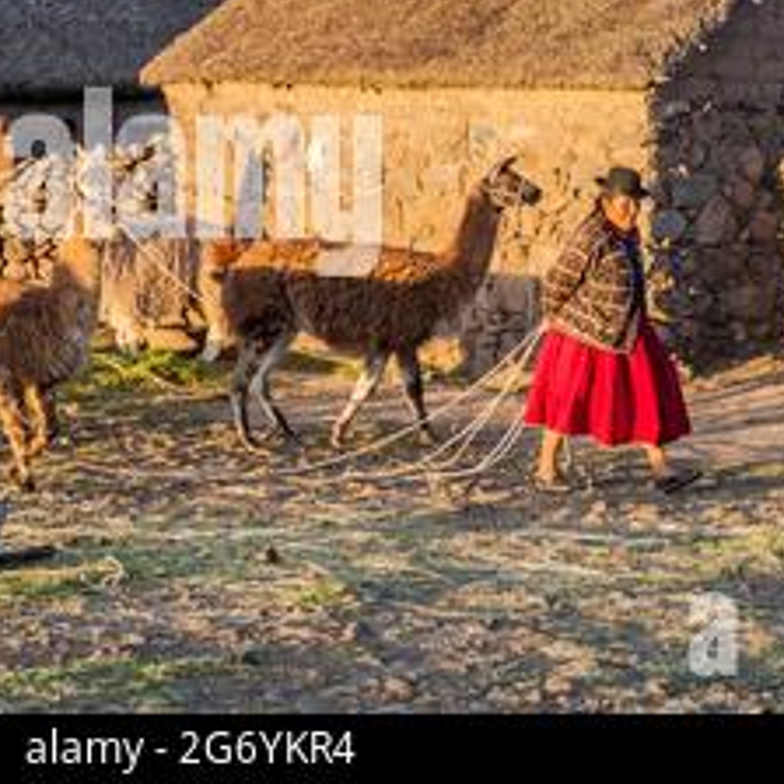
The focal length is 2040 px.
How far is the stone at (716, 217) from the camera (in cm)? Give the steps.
Edges: (716, 196), (716, 245)
Actual size ≈ 37.2 cm
Apparent size = 245 - 196 = 49 px
Depth = focal length * actual size / apparent size = 2040 * 37.2 / 49 = 1548.7 cm
